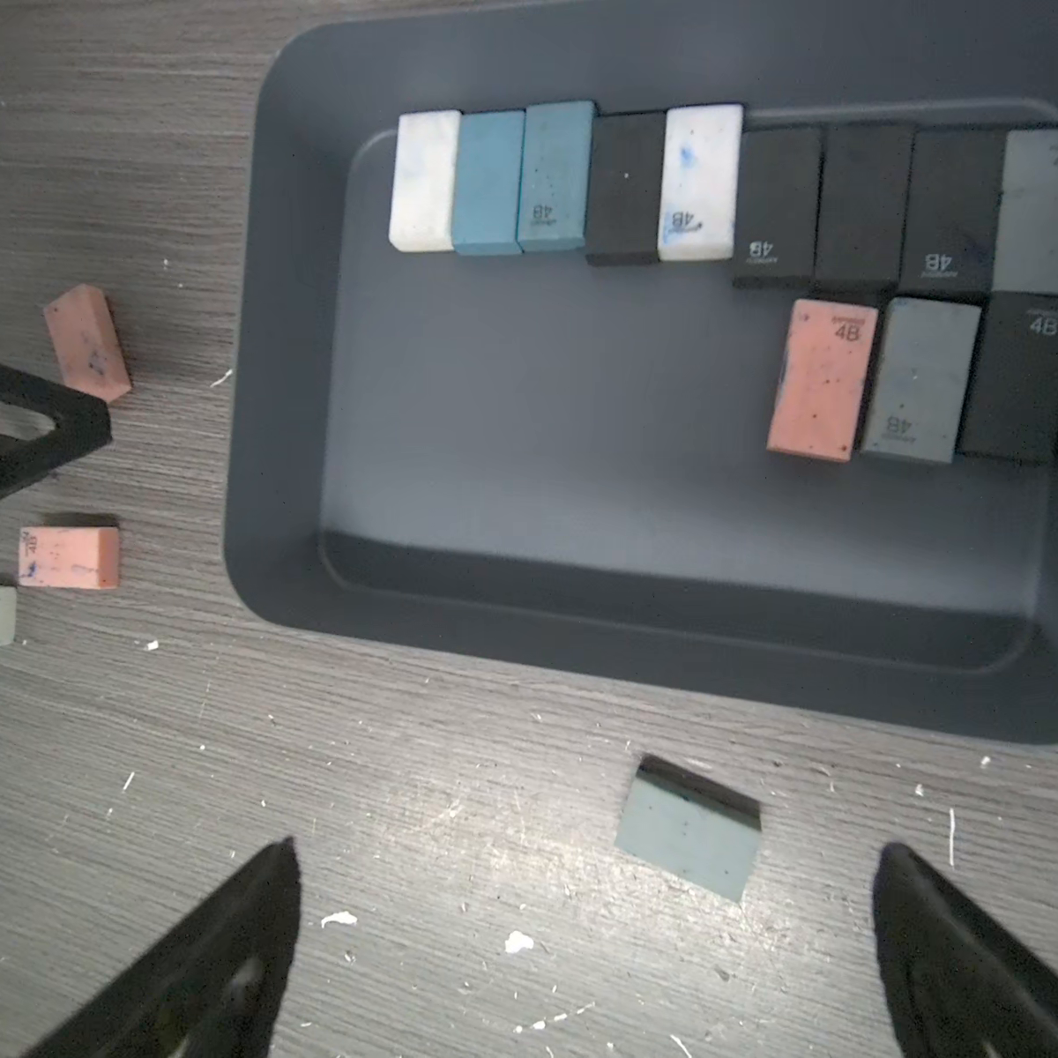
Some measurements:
(1) Would the part of the storage box at (275, 368) be in the half of this photo touching the neighbouring image if the neighbour went on the right?
A: no B: yes
Solution: A: no
(2) As a diptych made by cutting this image in two, which panel shows the part of the storage box at (275, 368), left or right?
A: left B: right
Solution: A: left
